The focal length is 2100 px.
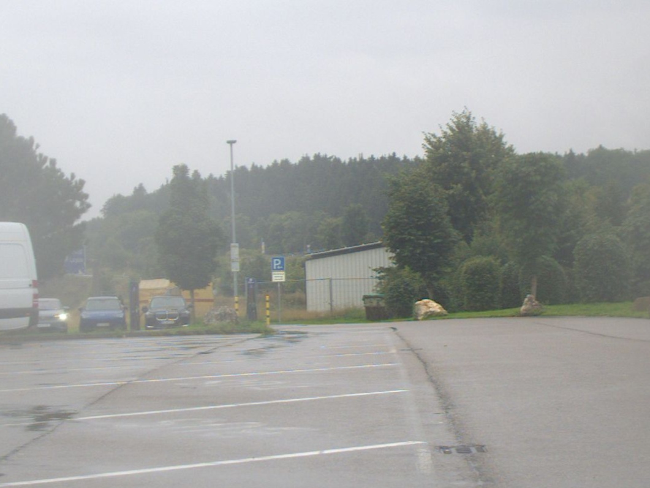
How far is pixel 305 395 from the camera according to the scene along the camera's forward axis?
65.8 feet

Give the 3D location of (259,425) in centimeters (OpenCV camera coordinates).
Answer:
(-52, 144, 1672)

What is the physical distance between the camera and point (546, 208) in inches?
2798

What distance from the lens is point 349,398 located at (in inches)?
761

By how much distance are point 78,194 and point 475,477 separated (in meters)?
39.6

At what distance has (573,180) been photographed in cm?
7089

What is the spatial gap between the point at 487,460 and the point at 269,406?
488 centimetres

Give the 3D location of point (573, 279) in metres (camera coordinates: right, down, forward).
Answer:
(8.52, 1.20, 72.39)

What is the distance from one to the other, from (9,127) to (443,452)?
38104mm

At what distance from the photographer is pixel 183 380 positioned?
2261 centimetres

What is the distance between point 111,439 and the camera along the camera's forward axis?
51.6 feet

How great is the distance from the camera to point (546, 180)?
70446 mm

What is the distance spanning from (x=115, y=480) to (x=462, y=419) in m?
4.96

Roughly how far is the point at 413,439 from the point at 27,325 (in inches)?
1135

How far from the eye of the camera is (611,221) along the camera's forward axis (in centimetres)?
7610

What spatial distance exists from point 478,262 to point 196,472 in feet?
213

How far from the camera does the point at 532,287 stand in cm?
7808

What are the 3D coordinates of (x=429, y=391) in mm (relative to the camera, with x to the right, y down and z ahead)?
(987, 1392, 20017)
